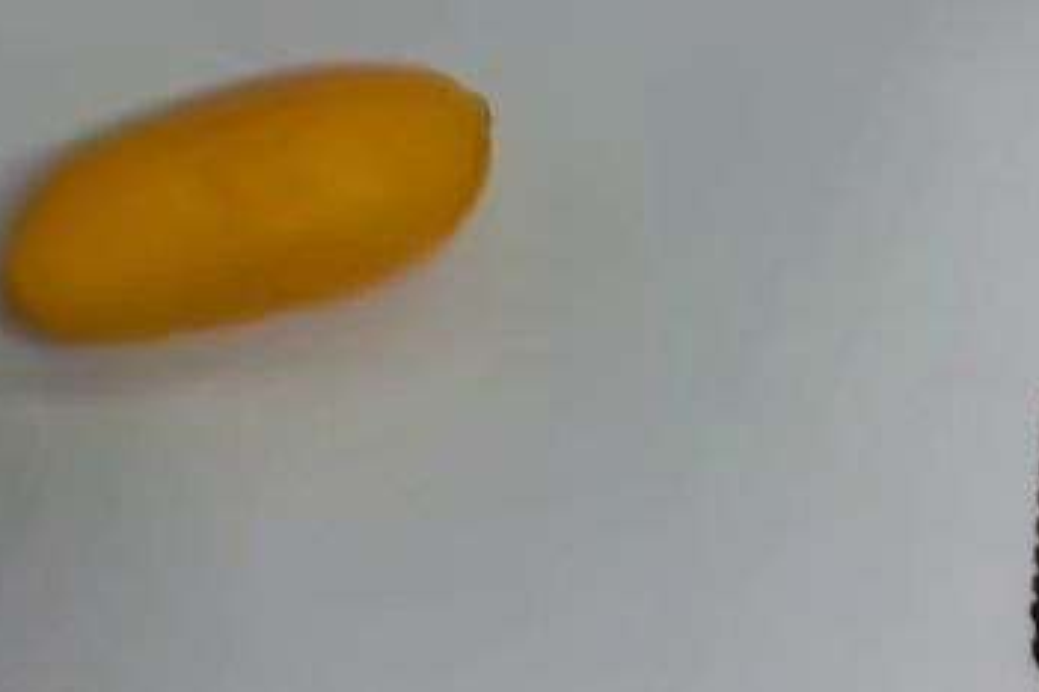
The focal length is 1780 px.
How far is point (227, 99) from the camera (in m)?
0.390
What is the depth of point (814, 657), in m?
0.397
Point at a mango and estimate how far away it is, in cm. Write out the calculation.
Pixel: (244, 197)
Edge pixels: (215, 91), (271, 313)
Apparent size = √((271 - 215)² + (313 - 91)²) = 229 px
Actual size ≈ 5.0 cm
Distance = focal length × actual size / apparent size = 1780 × 5.0 / 229 = 38.9 cm
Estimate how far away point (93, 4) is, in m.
0.449
